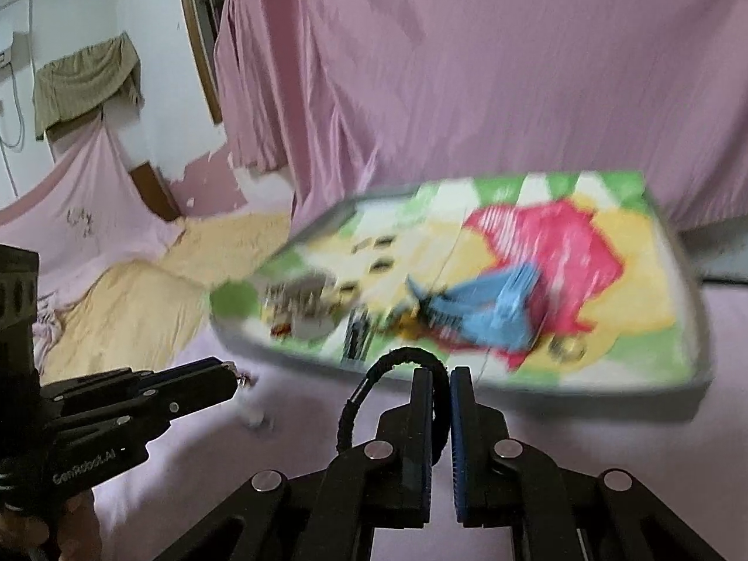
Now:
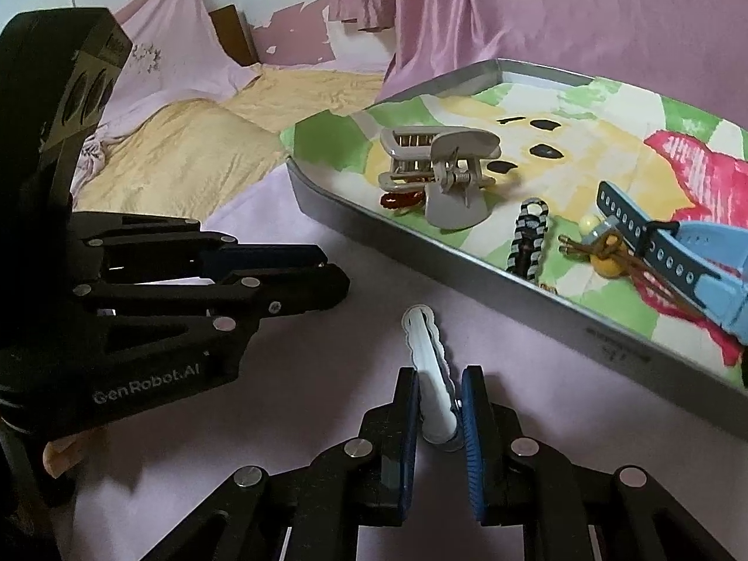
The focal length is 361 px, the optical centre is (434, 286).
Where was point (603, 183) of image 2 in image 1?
[407, 277]
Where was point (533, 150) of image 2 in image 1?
[372, 265]
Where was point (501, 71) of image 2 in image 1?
[355, 204]
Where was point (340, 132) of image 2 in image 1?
[241, 292]
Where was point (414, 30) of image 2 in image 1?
[305, 167]
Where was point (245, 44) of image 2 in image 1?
[166, 200]
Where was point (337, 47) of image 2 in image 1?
[247, 191]
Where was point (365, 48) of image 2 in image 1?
[271, 188]
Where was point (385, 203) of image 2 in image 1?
[273, 335]
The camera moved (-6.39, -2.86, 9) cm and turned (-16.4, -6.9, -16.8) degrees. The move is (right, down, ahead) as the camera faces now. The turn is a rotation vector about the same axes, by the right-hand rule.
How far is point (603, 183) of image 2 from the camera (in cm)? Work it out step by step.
In image 1: (407, 277)
Lens distortion: too large to triangulate
Estimated depth ~ 16.9 cm
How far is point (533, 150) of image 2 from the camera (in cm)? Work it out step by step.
In image 1: (372, 265)
Lens distortion: too large to triangulate
Estimated depth ~ 22.6 cm
